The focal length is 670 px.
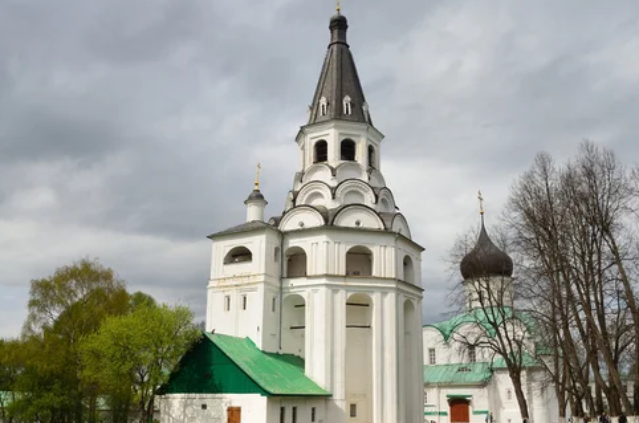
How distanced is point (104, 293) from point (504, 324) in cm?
2411

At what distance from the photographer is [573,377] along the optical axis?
33.5 meters

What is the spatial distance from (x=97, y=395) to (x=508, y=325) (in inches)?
1248

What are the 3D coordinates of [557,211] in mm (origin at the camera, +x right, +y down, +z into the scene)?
(10651, 1, 30115)

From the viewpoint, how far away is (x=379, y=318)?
34.6 m

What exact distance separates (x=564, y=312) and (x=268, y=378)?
13.6 metres

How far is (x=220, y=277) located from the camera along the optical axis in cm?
3596

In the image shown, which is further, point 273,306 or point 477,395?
point 477,395

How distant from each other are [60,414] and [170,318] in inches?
547

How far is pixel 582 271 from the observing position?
29.2 meters

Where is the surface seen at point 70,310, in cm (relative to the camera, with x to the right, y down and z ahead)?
(-1501, 601, 4070)

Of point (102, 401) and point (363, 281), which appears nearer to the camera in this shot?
point (363, 281)

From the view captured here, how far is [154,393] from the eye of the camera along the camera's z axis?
31558mm

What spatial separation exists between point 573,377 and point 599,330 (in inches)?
238

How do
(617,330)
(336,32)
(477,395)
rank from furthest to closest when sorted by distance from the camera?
(477,395) → (336,32) → (617,330)

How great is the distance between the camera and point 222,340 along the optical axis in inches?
1262

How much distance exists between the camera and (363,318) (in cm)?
3663

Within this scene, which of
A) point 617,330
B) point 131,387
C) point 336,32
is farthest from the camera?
point 336,32

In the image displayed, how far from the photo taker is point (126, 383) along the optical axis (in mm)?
32347

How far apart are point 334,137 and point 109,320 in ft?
52.4

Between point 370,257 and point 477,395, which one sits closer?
point 370,257

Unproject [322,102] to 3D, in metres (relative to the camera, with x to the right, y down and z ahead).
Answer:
(0.20, -6.49, 40.30)

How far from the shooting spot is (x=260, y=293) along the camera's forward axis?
112 ft
